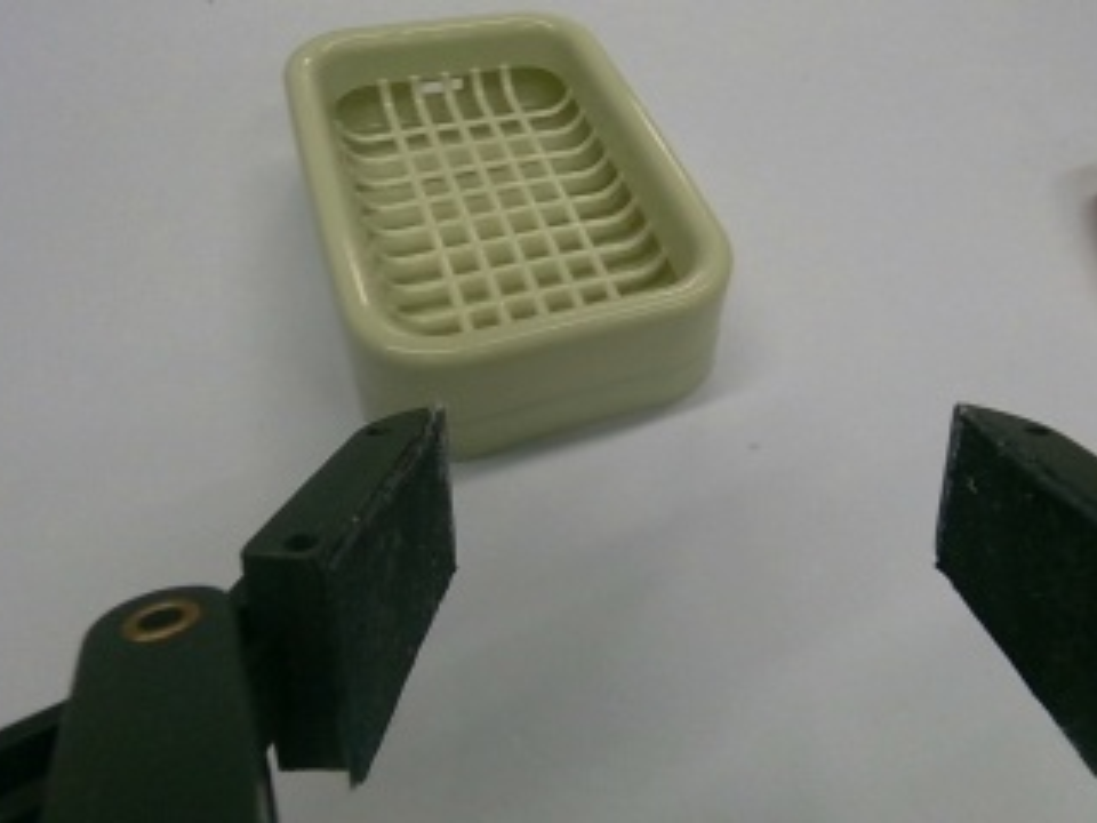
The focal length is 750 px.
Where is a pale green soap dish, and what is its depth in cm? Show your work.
Pixel: (502, 214)
Edges: (329, 263), (685, 173)
Size in the image = √((685 - 329)² + (263 - 173)²) = 367 px
Actual size ≈ 8.2 cm
Distance from the camera = focal length × actual size / size in the image = 750 × 8.2 / 367 = 16.8 cm
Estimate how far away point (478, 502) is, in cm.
15.7
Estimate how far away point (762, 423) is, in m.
0.18
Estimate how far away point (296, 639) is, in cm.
6.7
